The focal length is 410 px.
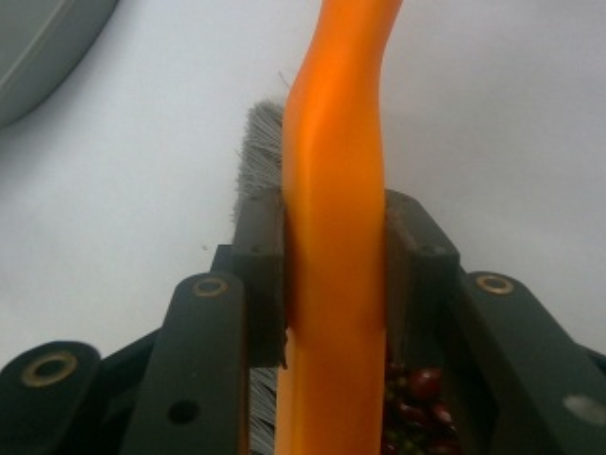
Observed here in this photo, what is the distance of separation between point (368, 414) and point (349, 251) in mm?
37

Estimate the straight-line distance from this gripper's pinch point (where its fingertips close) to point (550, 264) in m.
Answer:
0.061

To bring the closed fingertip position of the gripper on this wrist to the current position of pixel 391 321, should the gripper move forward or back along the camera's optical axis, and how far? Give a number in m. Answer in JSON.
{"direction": "back", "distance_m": 0.027}

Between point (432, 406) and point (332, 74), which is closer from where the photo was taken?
point (332, 74)

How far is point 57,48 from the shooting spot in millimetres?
177

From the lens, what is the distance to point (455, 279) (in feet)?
0.245

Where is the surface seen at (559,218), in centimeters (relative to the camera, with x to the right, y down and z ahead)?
(7.1, -0.2, 11.4)

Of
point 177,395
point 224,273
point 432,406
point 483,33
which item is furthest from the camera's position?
point 483,33

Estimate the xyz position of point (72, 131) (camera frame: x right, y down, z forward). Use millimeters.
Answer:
(-111, -46, 195)

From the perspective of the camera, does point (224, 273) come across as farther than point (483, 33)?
No

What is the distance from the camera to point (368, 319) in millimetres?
88

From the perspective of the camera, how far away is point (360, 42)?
0.249 ft

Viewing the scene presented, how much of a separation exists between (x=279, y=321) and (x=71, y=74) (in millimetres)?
189

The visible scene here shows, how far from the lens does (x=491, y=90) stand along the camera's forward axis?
0.408 ft

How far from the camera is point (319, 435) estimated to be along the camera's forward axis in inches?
3.45

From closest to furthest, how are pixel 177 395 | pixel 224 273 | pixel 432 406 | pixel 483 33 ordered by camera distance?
pixel 177 395 → pixel 224 273 → pixel 432 406 → pixel 483 33

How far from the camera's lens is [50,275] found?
0.190 metres

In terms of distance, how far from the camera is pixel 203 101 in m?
0.166

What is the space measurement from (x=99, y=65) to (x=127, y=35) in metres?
0.020

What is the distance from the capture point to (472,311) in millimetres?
66

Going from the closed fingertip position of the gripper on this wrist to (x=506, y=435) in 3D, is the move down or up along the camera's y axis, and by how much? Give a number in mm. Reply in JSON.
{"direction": "down", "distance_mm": 20}

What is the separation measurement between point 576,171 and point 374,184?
68 mm

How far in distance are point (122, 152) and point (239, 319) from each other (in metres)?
0.145

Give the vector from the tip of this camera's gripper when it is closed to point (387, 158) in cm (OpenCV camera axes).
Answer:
(2.0, -2.9, 2.2)

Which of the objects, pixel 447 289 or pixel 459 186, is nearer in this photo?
pixel 447 289

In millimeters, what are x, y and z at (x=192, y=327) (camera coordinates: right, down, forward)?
(-17, 15, 62)
